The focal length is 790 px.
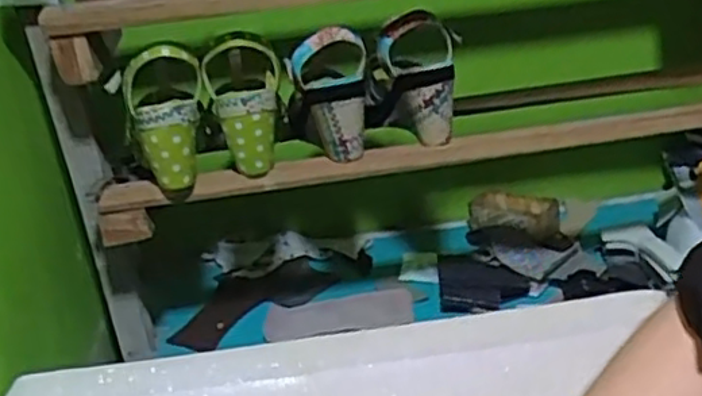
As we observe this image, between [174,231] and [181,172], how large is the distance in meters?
0.330

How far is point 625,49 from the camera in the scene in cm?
114.2

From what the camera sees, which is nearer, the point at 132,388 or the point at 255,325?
the point at 132,388

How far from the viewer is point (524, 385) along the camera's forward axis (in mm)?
664

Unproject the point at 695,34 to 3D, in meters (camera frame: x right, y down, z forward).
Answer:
(0.503, -0.238, 1.137)

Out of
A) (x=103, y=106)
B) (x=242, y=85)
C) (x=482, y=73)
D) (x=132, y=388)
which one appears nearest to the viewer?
(x=132, y=388)

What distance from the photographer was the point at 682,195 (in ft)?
3.349

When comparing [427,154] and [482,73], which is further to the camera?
[482,73]

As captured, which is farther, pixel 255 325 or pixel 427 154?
pixel 255 325

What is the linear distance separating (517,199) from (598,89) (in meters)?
0.226

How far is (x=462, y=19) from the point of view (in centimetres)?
100.8

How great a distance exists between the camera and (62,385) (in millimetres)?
700

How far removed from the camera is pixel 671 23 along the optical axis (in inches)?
44.76

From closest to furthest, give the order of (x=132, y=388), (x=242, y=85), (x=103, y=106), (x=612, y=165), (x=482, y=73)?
1. (x=132, y=388)
2. (x=103, y=106)
3. (x=242, y=85)
4. (x=482, y=73)
5. (x=612, y=165)

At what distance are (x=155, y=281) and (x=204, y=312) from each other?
0.485ft

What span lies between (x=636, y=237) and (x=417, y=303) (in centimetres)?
31.3

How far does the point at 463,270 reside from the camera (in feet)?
3.411

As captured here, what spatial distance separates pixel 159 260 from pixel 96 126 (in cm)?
30.3

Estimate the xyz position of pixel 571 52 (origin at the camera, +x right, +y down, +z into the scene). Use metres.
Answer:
(0.316, -0.209, 1.122)

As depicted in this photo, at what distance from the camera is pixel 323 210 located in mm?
1154

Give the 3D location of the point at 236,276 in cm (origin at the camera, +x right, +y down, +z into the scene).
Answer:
(-15.9, 10.9, 110.9)

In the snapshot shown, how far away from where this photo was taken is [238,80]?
94.9 cm

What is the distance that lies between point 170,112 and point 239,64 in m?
0.191
